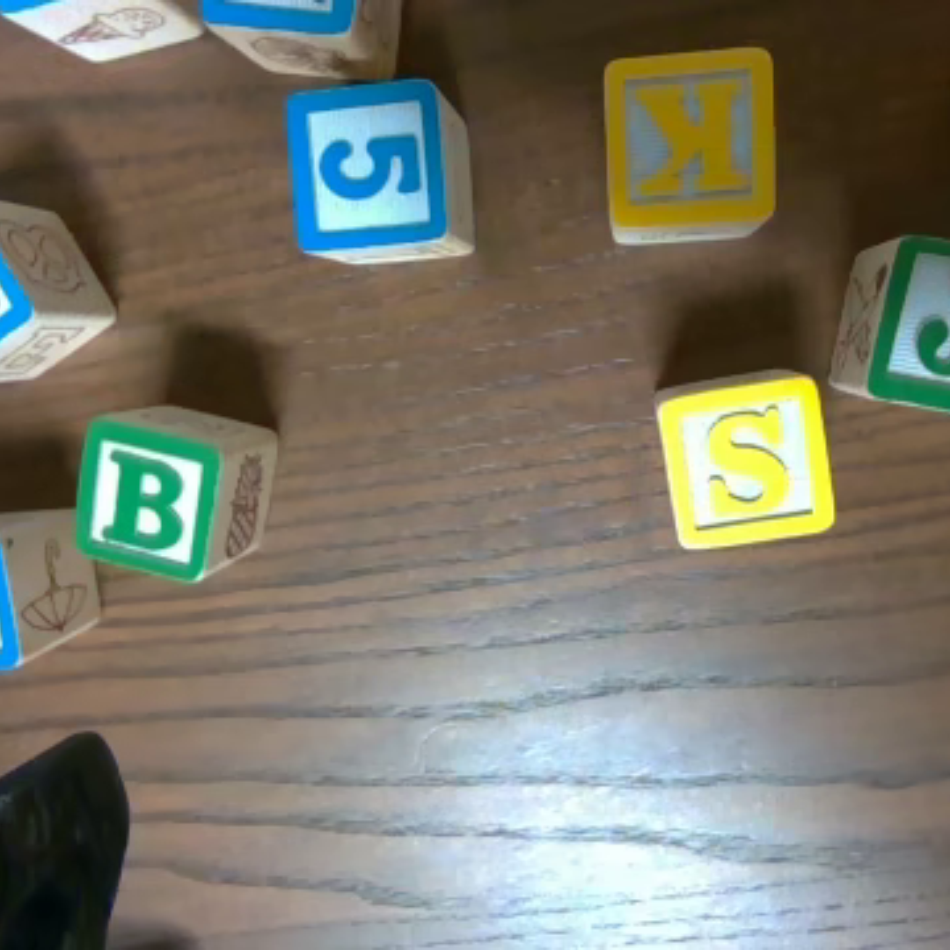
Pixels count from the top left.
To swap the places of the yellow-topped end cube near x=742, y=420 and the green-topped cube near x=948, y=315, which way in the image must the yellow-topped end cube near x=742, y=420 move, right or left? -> right
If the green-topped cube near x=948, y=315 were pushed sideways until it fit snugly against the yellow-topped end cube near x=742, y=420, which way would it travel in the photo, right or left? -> left
